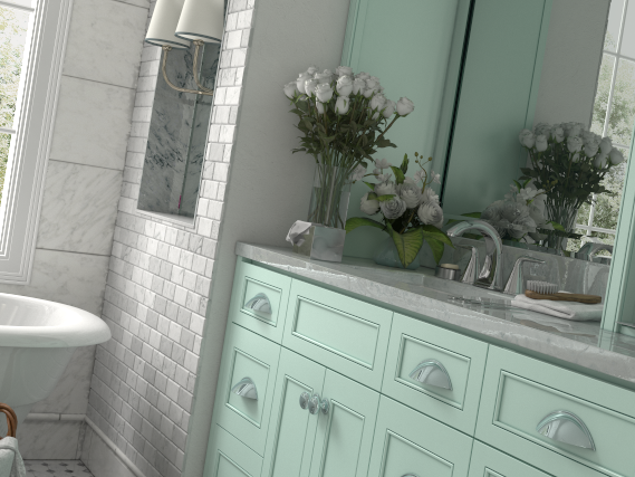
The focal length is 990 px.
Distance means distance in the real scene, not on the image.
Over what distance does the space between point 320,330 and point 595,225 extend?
2.88ft

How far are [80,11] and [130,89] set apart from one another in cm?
39

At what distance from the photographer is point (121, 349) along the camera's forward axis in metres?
4.19

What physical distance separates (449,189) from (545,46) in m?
0.66

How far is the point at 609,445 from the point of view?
1818mm

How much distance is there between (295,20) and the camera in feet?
11.3

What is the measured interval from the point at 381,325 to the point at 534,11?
136 centimetres

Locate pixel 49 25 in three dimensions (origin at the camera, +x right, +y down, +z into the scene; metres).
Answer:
(-1.13, -0.90, 4.26)

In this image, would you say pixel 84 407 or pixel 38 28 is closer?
pixel 38 28

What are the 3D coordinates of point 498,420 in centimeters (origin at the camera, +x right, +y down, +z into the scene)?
(39, 39, 211)

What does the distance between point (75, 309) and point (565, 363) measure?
7.76ft

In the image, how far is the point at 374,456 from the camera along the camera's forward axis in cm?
252

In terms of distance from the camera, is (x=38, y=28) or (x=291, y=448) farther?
(x=38, y=28)

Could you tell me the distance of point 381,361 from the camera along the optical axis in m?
2.54

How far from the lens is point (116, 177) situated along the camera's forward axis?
176 inches

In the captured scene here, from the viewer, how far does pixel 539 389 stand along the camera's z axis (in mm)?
2006

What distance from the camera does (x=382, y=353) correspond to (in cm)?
254

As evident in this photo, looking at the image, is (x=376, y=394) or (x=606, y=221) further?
(x=606, y=221)

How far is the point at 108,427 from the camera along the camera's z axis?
4.21 metres

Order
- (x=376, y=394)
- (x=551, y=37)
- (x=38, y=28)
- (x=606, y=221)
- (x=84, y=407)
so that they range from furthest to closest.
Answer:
(x=84, y=407) → (x=38, y=28) → (x=551, y=37) → (x=606, y=221) → (x=376, y=394)

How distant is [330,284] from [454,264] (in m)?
0.83

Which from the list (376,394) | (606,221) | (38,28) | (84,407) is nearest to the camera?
(376,394)

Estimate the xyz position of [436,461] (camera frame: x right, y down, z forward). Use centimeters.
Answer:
(28, 52, 229)
